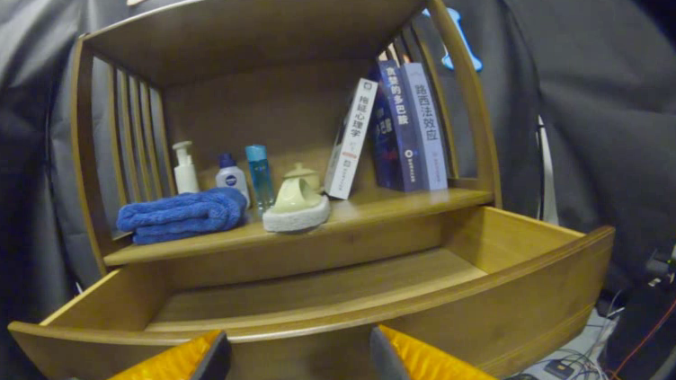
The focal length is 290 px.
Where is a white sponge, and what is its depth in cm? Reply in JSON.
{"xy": [281, 222], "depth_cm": 31.8}
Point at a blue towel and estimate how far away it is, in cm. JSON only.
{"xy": [193, 213], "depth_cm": 36.7}
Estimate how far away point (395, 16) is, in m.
0.386
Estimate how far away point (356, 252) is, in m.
0.461
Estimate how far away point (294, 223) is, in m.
0.317
